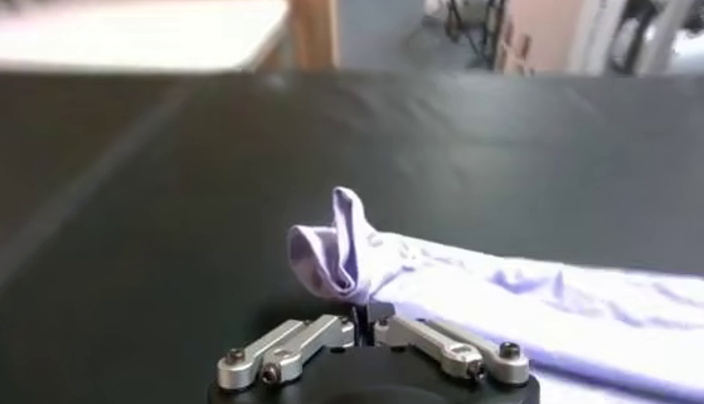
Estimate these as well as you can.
Prompt: How far off is point [540, 366] from whoever took this picture in inches? Digits only.
Response: 10.1

Prompt: How much extra depth does point [212, 93] have over point [193, 261] in inches? Digits only.
Response: 9.6

Prompt: Which lies at the greater depth: point [131, 193] or point [228, 48]?
Response: point [228, 48]

